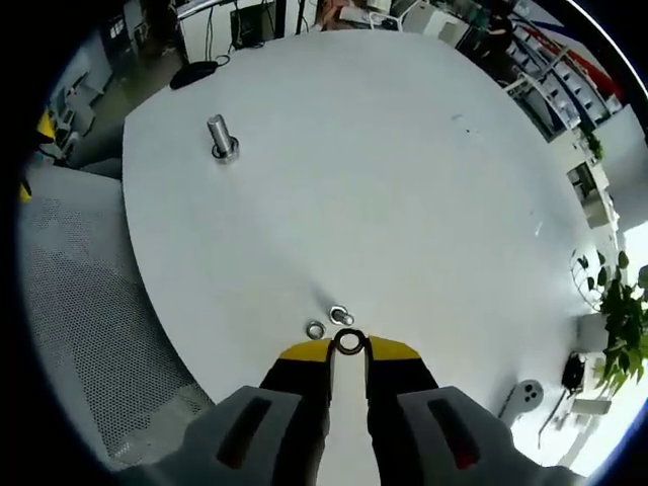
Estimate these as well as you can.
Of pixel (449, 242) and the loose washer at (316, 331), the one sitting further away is pixel (449, 242).
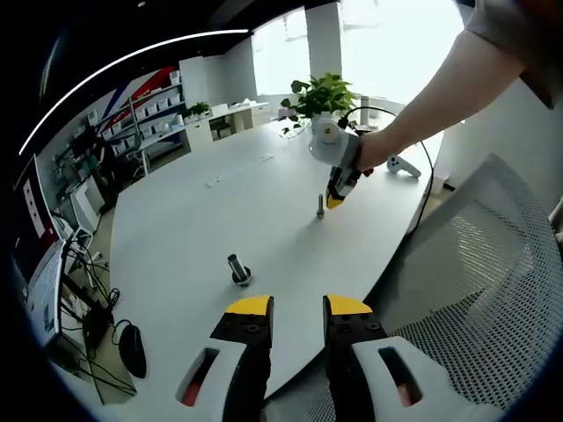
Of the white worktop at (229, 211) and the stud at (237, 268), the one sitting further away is the white worktop.
